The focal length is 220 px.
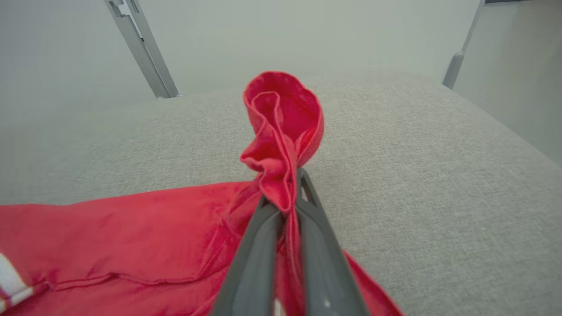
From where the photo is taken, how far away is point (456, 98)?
298 millimetres

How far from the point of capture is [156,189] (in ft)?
0.666

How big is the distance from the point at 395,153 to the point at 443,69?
2.494 ft

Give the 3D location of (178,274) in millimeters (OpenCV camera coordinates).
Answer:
(-64, 74, 135)

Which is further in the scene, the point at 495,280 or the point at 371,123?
the point at 371,123

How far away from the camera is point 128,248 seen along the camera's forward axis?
0.147 metres

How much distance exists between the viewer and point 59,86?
2.035 ft

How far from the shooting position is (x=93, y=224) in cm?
16.1

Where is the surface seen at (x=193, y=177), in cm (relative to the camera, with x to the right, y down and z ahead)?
(-8.4, 2.0, 21.0)

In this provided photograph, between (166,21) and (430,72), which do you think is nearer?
(166,21)

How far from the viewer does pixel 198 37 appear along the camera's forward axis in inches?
23.31

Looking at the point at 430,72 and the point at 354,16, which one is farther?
the point at 430,72

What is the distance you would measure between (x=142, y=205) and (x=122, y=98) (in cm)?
67.2

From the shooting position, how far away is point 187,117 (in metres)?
0.300

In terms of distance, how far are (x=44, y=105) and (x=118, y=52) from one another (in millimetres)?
330

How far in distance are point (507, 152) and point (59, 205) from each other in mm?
443

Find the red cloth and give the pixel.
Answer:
(281, 118)

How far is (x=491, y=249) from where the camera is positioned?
141mm
